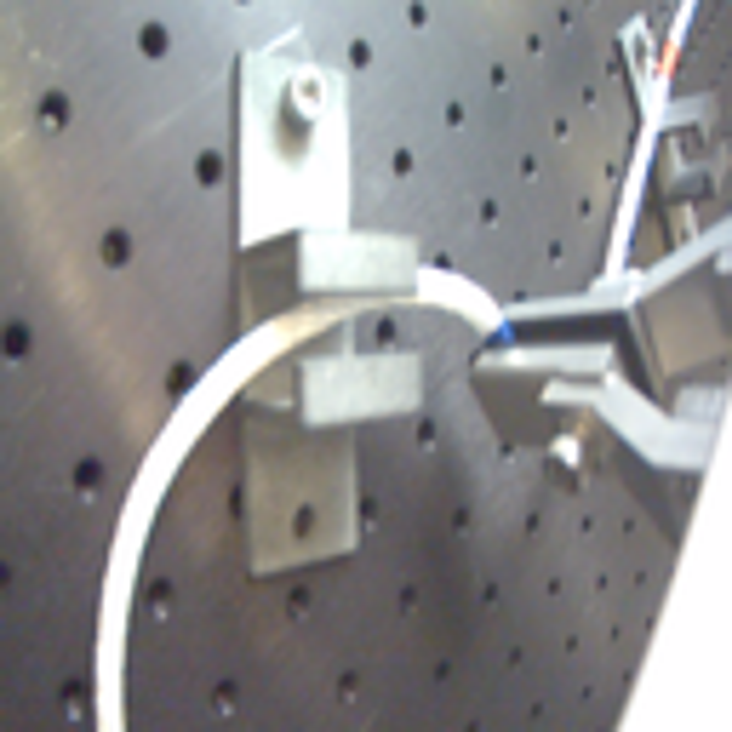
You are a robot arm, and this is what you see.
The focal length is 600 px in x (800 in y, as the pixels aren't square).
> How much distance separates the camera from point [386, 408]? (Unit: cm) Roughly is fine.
12 centimeters.
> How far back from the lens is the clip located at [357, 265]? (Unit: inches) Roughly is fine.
4 inches.
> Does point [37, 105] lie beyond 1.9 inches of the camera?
Yep.
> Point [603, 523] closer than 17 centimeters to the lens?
Nope.
